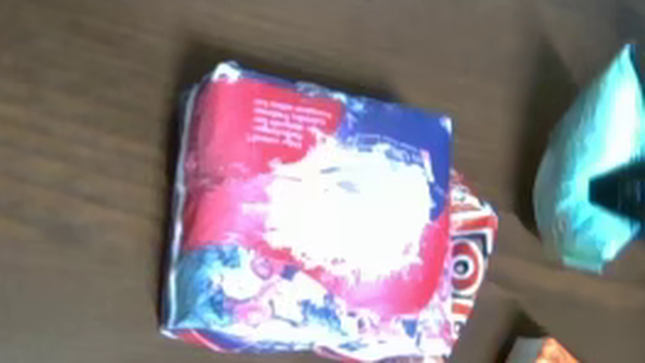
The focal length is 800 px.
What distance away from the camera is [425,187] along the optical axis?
1.265 ft

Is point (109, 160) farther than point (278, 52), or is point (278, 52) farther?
point (278, 52)

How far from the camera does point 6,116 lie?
1.127 feet

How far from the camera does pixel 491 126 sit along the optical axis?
0.507 metres

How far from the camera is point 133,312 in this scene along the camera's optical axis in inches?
14.22

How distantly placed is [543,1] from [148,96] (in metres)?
0.286

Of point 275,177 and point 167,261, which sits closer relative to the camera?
point 275,177

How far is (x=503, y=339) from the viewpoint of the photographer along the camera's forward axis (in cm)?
48.3

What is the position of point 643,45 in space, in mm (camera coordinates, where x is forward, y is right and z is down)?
(597, 210, -91)

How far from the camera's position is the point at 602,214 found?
46.8cm

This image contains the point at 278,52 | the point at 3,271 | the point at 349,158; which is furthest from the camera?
the point at 278,52

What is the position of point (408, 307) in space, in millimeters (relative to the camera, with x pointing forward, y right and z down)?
(371, 36, 57)

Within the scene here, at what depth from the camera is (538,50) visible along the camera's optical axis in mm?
540

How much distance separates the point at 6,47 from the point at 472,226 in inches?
9.91

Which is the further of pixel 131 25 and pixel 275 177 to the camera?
pixel 131 25

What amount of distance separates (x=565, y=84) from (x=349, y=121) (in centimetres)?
22.5

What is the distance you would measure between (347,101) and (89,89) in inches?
4.75

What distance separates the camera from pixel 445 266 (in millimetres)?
391

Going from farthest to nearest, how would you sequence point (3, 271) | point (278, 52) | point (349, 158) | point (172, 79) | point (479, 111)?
point (479, 111)
point (278, 52)
point (172, 79)
point (349, 158)
point (3, 271)

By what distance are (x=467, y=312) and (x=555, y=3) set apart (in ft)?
0.763

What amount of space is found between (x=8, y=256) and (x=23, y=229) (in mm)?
14

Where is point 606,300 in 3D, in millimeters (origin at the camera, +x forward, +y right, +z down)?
(533, 170, 74)

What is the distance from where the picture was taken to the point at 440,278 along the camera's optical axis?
0.386m
